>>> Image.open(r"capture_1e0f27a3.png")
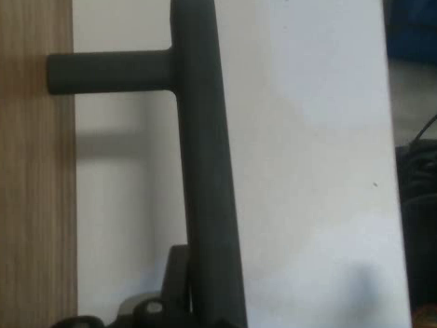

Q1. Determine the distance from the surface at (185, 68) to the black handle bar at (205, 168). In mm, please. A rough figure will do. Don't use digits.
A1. thirty millimetres

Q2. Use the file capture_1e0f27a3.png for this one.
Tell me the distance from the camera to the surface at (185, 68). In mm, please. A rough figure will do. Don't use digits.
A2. one hundred fifty-six millimetres

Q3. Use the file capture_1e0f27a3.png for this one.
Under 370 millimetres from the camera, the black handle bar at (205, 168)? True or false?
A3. true

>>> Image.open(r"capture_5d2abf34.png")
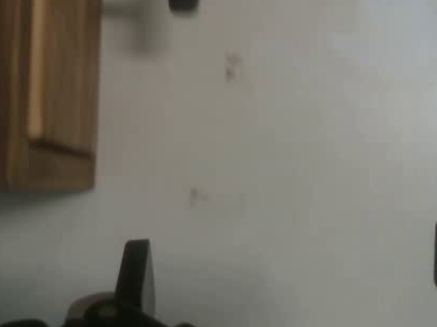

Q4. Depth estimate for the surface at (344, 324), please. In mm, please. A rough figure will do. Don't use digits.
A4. three hundred forty-seven millimetres

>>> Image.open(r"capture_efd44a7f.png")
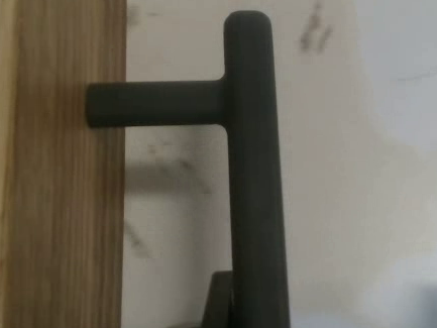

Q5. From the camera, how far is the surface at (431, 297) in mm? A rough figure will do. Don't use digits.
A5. two hundred twenty-eight millimetres

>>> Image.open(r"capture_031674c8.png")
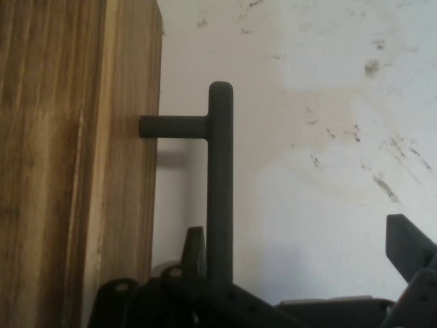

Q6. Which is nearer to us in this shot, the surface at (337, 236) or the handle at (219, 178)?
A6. the handle at (219, 178)

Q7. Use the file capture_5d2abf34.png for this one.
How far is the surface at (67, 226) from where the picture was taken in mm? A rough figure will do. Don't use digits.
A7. three hundred forty-nine millimetres

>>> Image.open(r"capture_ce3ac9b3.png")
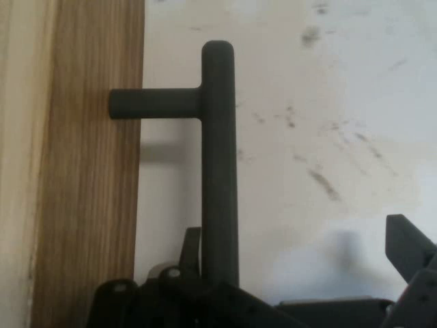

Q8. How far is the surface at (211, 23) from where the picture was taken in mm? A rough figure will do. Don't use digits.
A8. two hundred sixty-two millimetres

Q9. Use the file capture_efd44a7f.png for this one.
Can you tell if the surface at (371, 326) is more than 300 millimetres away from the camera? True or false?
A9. false

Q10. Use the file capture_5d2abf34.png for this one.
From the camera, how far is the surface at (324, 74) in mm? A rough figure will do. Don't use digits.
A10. three hundred fifty-four millimetres

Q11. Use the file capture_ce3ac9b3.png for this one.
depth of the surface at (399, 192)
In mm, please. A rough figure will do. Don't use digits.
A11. two hundred twenty-eight millimetres

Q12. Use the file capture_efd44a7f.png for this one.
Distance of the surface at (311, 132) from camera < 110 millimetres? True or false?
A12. false

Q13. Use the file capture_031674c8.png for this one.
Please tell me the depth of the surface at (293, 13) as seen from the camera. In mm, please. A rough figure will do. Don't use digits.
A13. three hundred twenty-seven millimetres

